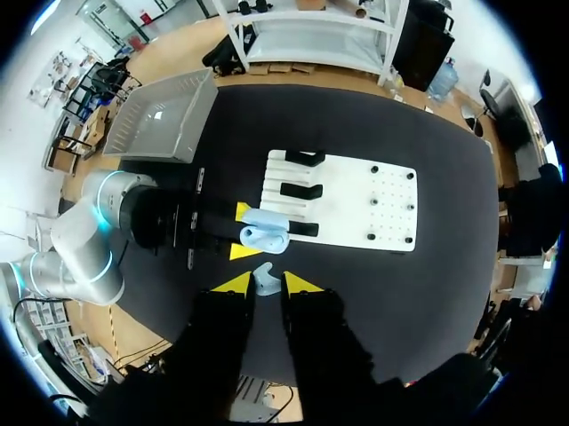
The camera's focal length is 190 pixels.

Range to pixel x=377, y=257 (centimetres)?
28.6 cm
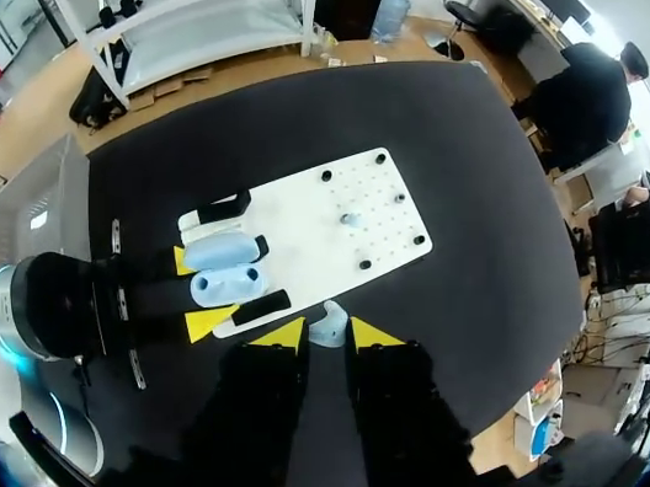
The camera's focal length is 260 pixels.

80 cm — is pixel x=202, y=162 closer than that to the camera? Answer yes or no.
yes
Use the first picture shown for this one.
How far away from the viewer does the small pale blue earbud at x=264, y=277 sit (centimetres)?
10.7 cm
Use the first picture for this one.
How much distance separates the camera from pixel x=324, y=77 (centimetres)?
118.3 cm
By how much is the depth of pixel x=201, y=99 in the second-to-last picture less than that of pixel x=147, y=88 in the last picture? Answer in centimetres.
72.2 cm
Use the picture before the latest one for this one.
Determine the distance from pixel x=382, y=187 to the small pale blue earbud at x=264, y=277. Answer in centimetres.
28.8 cm
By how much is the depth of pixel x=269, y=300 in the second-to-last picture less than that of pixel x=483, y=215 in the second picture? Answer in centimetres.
4.9 cm
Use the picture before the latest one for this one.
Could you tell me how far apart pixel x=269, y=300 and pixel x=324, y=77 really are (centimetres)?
153.2 cm
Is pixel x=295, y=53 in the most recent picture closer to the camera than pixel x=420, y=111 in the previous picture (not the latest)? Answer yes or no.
no
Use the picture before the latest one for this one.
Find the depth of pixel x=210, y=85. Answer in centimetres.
35.6 cm
